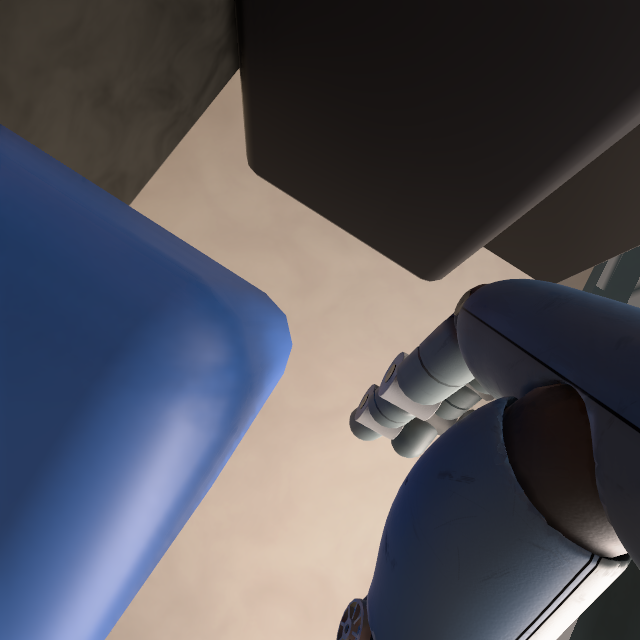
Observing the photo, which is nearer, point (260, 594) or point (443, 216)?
point (443, 216)

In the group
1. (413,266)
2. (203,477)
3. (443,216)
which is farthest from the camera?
(413,266)

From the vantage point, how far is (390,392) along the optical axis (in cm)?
24.8

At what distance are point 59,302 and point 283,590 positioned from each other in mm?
1842

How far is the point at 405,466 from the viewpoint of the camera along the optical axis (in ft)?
5.939

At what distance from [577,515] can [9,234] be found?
134 millimetres

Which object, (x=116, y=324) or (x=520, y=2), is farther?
(x=520, y=2)

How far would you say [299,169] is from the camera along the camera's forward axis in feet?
2.137

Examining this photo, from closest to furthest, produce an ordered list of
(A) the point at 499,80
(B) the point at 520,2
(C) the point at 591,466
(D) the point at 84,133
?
(C) the point at 591,466 < (B) the point at 520,2 < (A) the point at 499,80 < (D) the point at 84,133

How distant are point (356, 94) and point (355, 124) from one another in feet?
0.139

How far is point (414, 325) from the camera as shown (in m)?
1.920

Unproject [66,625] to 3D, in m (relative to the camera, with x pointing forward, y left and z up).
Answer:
(0.112, 0.059, -0.071)

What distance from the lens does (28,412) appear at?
10.1 cm

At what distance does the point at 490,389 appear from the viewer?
163mm

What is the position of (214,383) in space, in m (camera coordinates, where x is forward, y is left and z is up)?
(0.113, 0.025, -0.015)

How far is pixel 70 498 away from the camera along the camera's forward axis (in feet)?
0.339

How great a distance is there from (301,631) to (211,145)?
1.847 meters

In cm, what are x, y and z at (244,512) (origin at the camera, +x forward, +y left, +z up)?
(171.9, 26.8, -68.2)

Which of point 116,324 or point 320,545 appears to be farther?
point 320,545

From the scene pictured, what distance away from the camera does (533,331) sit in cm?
13.2

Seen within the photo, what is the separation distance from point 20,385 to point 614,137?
408mm

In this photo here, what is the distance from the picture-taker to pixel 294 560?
170.6 cm

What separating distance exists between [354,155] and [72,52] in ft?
0.993
